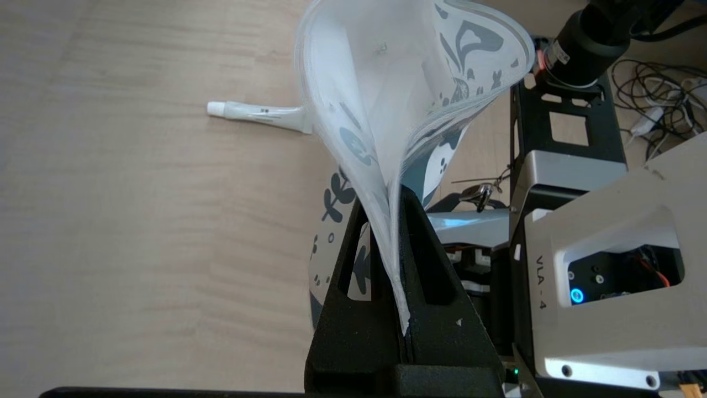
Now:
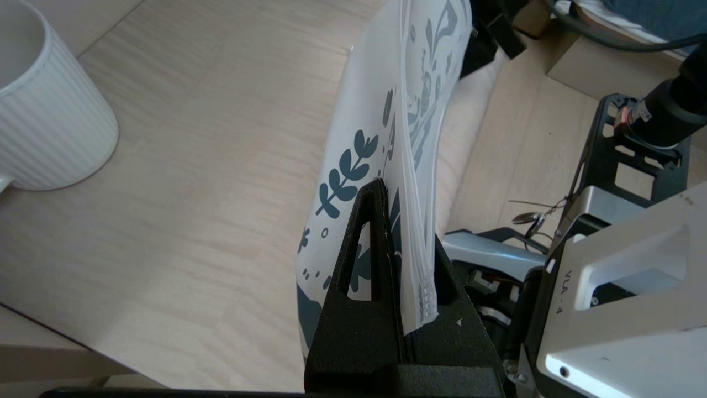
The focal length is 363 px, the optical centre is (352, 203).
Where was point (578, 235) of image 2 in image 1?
[536, 211]
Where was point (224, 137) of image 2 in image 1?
[53, 316]
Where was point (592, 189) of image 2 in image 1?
[534, 154]
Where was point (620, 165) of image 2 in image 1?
[551, 115]
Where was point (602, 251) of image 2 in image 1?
[571, 234]
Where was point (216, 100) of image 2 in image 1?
[22, 259]
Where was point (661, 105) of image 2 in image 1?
[576, 42]
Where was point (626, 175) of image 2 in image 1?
[559, 124]
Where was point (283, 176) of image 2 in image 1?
[167, 343]
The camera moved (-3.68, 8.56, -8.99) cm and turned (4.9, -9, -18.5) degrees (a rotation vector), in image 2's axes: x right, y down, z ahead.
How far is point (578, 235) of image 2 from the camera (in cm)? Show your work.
Match in image 1: (536, 211)
Lens distortion: small
With the camera's turn undone = (536, 211) rotated by (-4.9, 9, 18.5) degrees = (597, 319)
Shift in y = 319 − 235 = 84 px
Pixels from centre = 319 − 203 = 116 px
Depth = (focal length × move down − pixels from centre × move ahead) / shift = (363 × 8.56 − 116 × (-8.99)) / 84 = (3107.28 − (-1042.84)) / 84 = 4150.12 / 84 = 49.4 cm
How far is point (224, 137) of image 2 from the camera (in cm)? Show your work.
Match in image 1: (53, 316)
Lens distortion: small
With the camera's turn undone = (53, 316) rotated by (-4.9, 9, 18.5) degrees = (111, 252)
Shift in y = 252 − 137 = 115 px
Pixels from centre = 252 − 203 = 49 px
Depth = (focal length × move down − pixels from centre × move ahead) / shift = (363 × 8.56 − 49 × (-8.99)) / 115 = (3107.28 − (-440.51)) / 115 = 3547.79 / 115 = 30.9 cm
